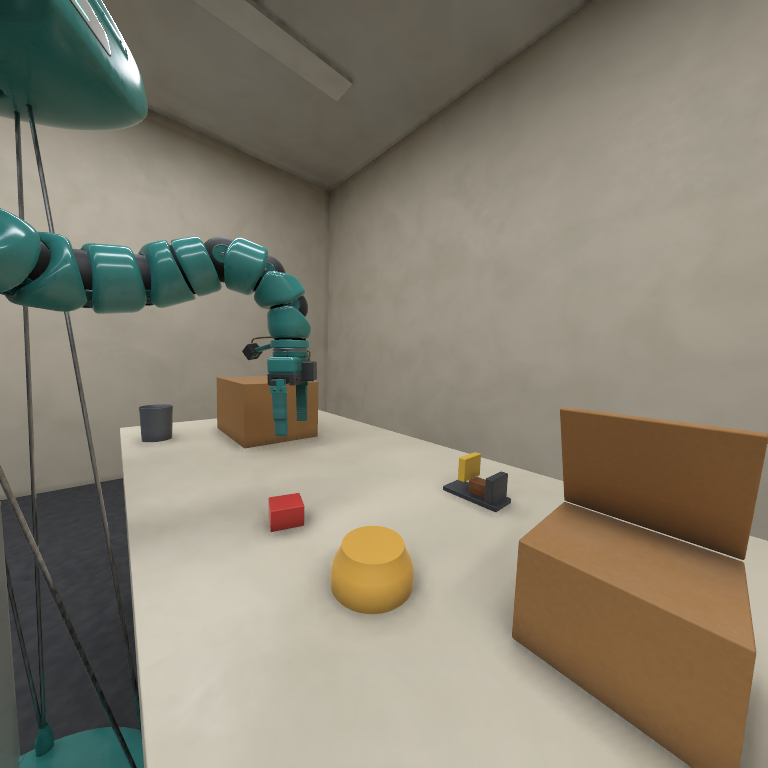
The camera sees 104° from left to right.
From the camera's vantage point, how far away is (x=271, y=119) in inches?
97.65

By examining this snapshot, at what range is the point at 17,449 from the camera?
2.101 m

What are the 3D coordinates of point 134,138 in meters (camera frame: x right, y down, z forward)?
(-1.970, -1.939, 2.368)

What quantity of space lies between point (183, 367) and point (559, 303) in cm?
301.7

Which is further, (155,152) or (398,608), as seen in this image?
(155,152)

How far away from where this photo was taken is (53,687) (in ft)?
3.083

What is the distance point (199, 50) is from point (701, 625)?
10.590 feet

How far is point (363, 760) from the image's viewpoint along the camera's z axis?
239 mm

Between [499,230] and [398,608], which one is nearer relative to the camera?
[398,608]

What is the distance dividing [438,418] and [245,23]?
2.775 metres

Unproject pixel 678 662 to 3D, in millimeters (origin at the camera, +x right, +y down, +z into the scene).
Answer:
(239, 226, 244)

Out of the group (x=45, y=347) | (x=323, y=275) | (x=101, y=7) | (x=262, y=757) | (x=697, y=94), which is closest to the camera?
(x=262, y=757)

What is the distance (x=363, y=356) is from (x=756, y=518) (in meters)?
2.739

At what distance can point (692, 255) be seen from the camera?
1354 millimetres

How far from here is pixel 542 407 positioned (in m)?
1.851

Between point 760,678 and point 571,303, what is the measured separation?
68.46 inches

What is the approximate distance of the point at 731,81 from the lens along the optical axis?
125.4 cm

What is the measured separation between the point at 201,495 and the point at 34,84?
0.766 m

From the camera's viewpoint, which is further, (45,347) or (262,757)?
(45,347)

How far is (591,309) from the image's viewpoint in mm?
1645

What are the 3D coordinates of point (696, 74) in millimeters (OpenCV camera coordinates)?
(1383, -1369, 1327)

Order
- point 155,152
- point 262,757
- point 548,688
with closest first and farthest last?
point 262,757 → point 548,688 → point 155,152

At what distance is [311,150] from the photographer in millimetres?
2838
